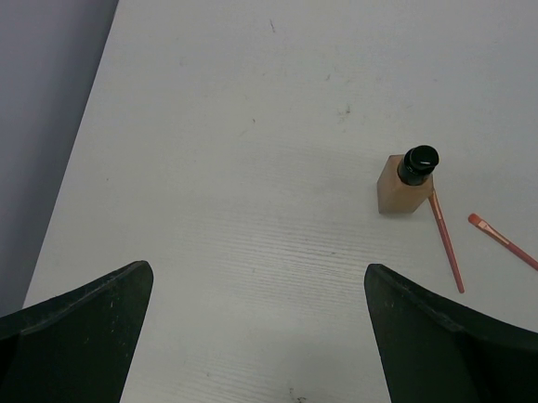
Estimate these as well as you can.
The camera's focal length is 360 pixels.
**If the photo is trimmed a little at a time from the bottom, which of the tan bottle at pixel column 406, row 185 or the red stick at pixel column 457, row 274 gets cut off first?**
The red stick

**Should someone behind the camera, looking the same way, grab the black cap at pixel column 418, row 162 with their left or right hand to avoid reaching across their body?**
Right

